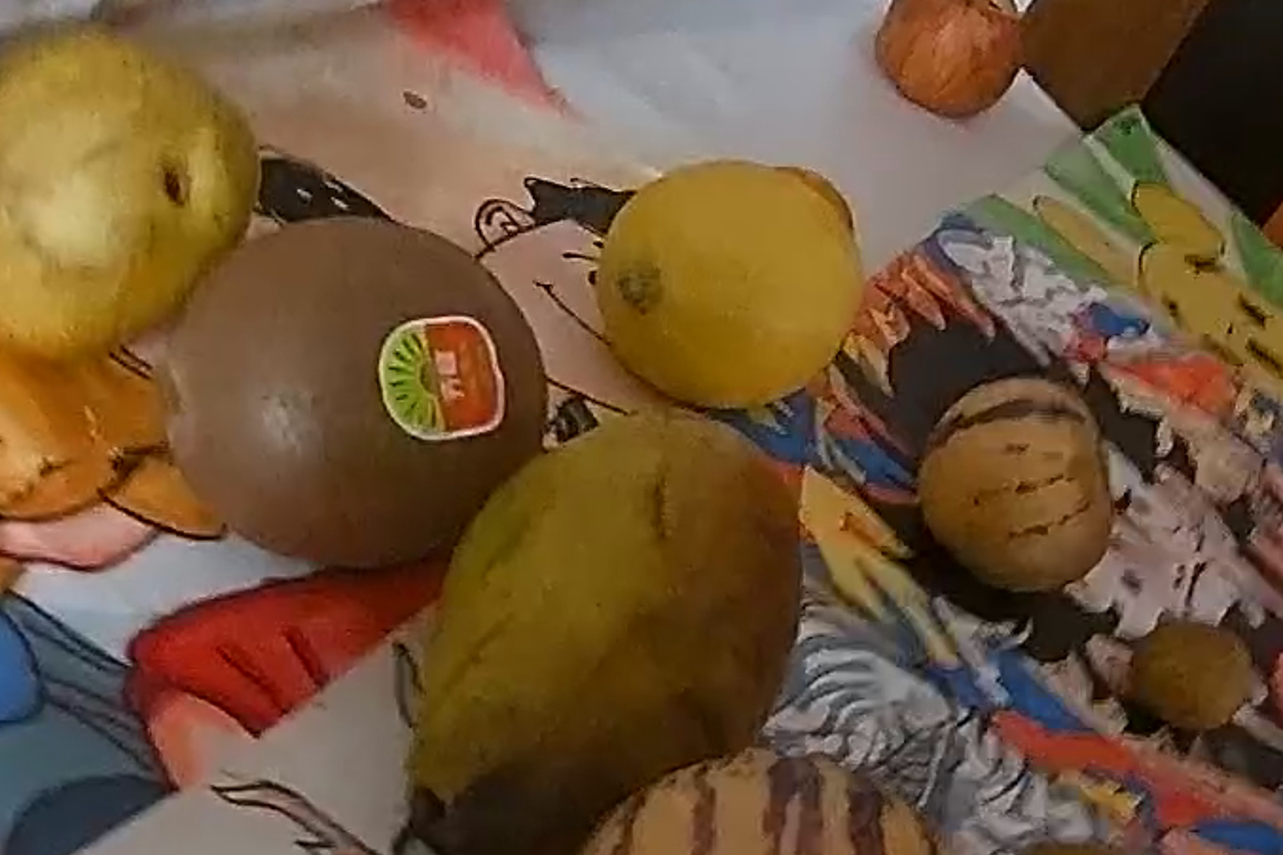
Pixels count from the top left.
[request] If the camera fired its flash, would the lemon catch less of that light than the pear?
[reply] yes
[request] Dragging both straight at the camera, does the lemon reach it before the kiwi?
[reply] no
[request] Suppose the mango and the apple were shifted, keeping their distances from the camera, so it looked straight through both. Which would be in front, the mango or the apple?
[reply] the mango
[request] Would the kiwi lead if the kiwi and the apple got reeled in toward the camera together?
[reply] yes
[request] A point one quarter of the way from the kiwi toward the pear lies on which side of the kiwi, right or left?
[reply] left
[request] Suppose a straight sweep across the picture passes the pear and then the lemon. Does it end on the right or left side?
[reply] right
